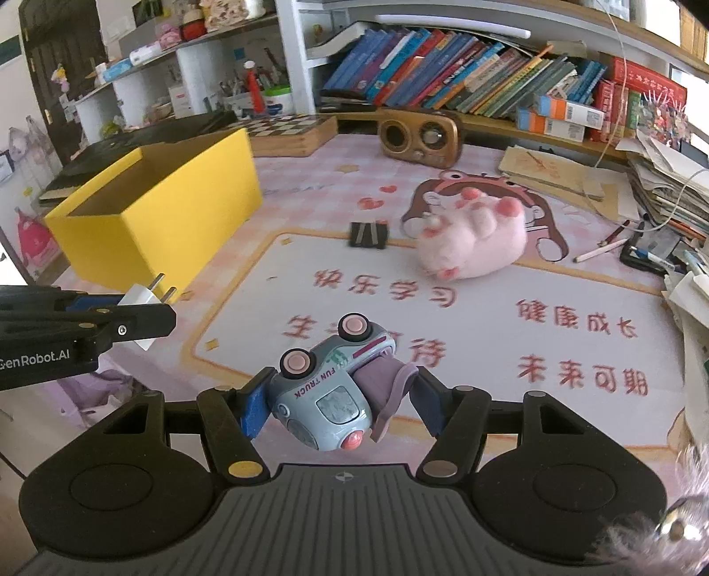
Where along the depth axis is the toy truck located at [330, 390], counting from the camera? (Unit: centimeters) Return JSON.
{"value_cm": 11.1}
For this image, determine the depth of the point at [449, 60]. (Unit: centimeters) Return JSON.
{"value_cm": 53.7}
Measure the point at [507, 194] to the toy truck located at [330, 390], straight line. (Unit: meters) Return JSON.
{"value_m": 0.433}
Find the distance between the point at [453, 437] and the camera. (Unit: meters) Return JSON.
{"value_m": 0.067}
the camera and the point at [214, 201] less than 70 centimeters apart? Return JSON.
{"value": true}
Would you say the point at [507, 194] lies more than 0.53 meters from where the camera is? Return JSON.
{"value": false}
